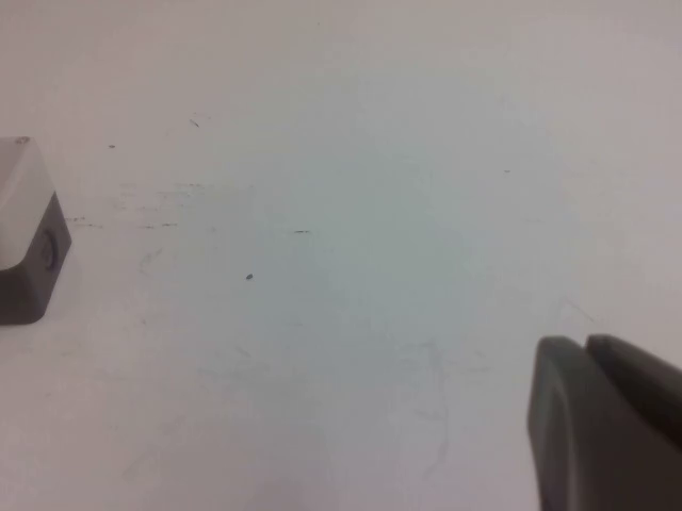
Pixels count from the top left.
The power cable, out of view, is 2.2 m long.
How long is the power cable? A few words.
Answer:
2.2 m long
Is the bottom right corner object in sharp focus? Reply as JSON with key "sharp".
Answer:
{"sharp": false}
How far does the box at [27, 234] lie from the point of view of this shot? Report lengths in cm. Number only.
Answer:
31
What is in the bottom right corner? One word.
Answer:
Gripper
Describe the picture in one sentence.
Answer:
A scuffed, mostly bare white surface with a pale and dark grey boxy object at the left edge and a blurry dark gripper part at the bottom right.
